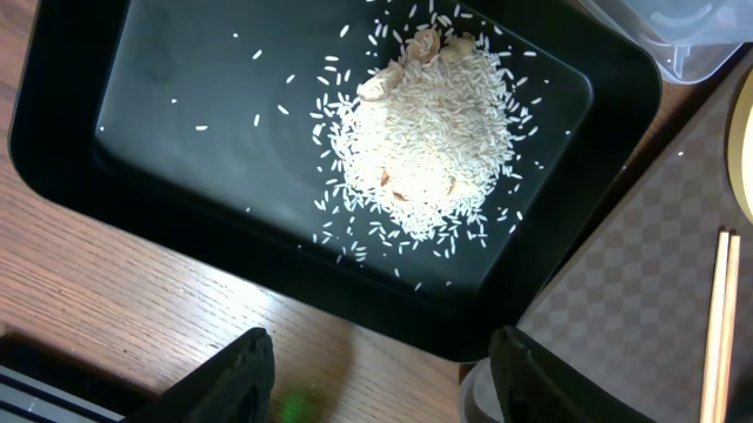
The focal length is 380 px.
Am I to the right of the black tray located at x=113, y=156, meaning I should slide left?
yes
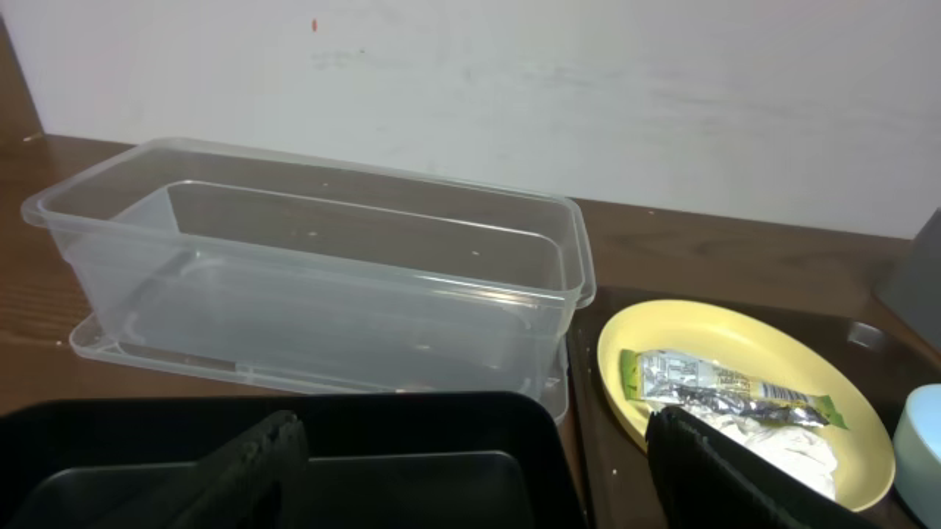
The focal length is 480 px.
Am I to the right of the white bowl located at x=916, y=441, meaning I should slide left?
no
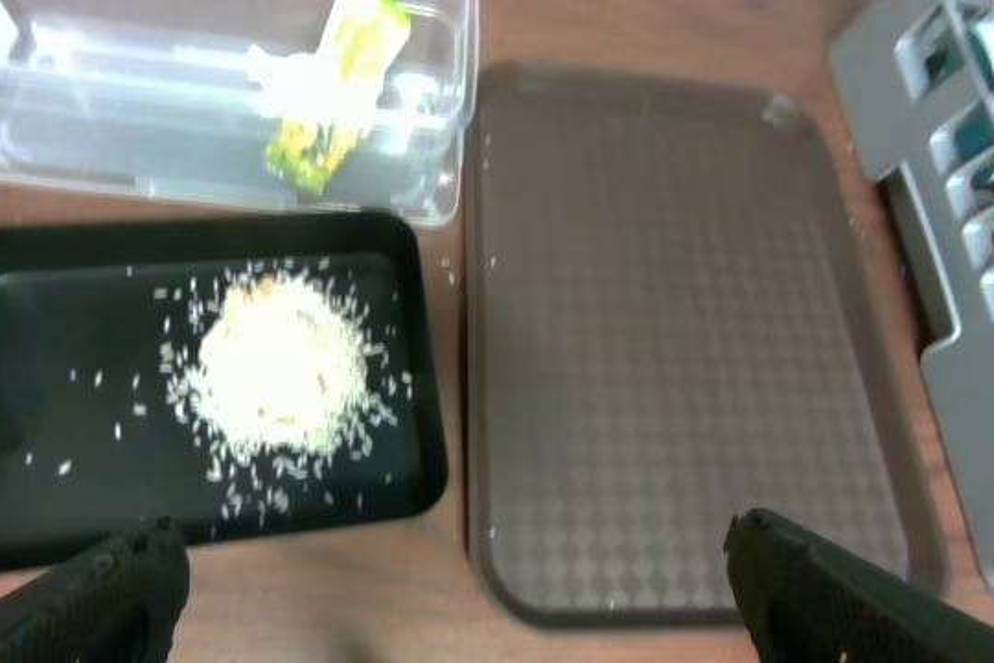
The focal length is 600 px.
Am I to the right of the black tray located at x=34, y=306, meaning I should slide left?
yes
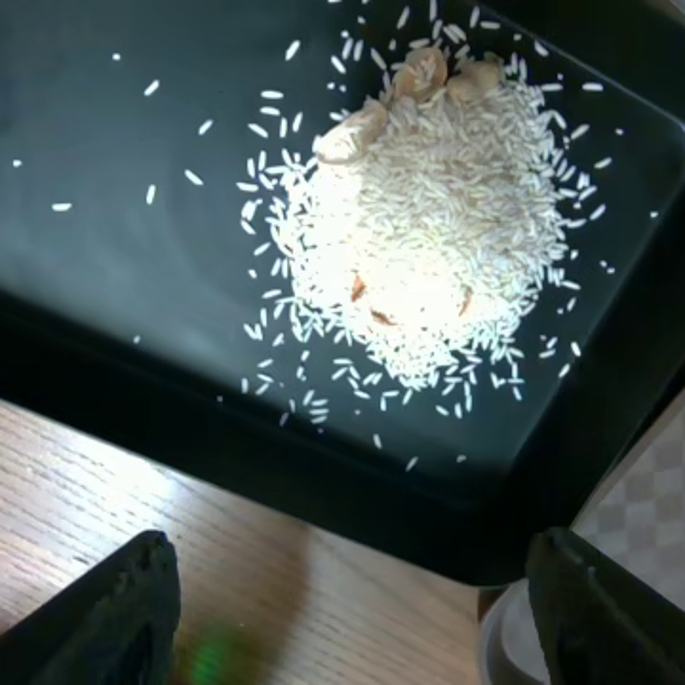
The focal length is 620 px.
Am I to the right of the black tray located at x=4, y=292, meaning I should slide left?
yes
